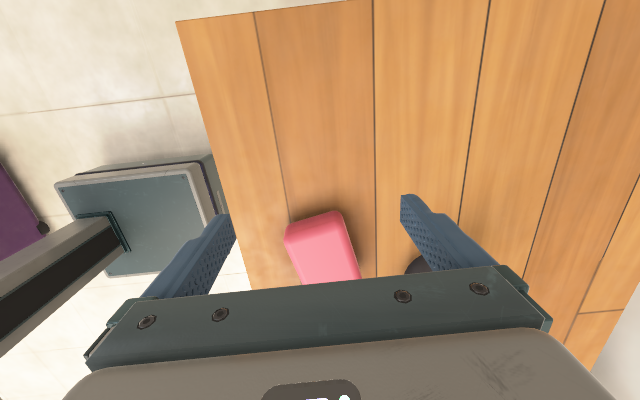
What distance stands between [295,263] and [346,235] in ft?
0.28

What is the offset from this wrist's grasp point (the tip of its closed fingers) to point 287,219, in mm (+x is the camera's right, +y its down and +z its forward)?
(-47, 18, 215)

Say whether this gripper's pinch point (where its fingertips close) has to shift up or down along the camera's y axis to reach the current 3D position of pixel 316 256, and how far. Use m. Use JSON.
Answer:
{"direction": "down", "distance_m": 0.068}

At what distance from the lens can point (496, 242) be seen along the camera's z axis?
0.41 meters

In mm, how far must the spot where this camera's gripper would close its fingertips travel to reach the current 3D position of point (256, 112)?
210

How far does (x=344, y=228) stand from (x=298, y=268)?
0.09 meters

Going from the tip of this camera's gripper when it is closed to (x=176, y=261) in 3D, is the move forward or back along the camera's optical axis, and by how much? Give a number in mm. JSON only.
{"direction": "back", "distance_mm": 47}

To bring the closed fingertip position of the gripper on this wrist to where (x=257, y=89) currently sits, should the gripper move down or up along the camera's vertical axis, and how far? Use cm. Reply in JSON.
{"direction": "up", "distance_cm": 14.8}

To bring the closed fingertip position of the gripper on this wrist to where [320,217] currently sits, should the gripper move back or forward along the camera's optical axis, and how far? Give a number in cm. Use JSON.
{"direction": "forward", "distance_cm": 19.4}

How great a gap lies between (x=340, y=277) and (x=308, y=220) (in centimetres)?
9.7

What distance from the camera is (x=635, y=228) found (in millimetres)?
401

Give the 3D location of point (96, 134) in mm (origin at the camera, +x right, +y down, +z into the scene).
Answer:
(-934, -274, 1030)

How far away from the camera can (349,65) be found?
0.29 meters

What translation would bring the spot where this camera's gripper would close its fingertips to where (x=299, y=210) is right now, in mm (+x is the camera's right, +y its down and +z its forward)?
(-28, 4, 209)

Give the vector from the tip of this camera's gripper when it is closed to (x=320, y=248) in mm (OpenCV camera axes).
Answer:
(3, 56, 178)

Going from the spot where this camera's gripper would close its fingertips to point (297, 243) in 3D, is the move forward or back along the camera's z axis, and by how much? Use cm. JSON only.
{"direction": "forward", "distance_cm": 17.4}

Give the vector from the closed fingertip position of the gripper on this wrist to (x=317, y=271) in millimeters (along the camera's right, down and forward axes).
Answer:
(-1, 92, 195)

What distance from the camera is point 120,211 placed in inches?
35.52

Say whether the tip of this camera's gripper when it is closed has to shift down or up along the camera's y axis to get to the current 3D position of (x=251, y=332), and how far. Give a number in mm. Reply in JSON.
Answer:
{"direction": "down", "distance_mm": 22}

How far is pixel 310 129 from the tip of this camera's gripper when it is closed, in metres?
0.19
